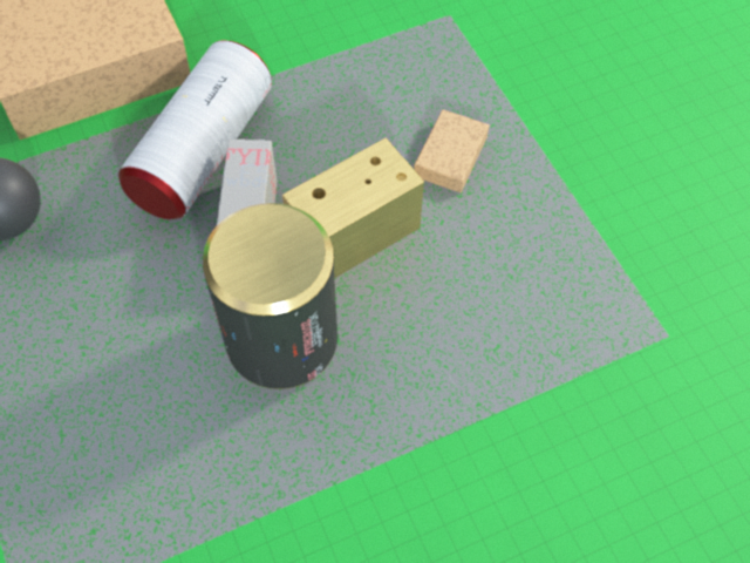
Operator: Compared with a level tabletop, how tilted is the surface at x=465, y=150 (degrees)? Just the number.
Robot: 0
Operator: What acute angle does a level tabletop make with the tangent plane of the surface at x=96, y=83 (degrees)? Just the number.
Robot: 90
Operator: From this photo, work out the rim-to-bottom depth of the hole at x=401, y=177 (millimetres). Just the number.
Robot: 3
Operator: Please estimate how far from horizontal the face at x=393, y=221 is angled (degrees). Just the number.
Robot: 90
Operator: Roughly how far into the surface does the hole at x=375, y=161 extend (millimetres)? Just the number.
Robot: 7
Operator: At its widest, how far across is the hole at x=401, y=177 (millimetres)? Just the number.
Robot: 7
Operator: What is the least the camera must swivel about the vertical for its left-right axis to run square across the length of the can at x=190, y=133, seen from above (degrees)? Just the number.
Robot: 24
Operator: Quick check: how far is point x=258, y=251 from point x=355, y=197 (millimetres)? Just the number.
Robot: 106
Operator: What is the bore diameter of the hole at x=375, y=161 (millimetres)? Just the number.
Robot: 8
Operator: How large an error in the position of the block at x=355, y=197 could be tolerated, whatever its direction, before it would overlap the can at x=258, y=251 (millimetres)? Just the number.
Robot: 12
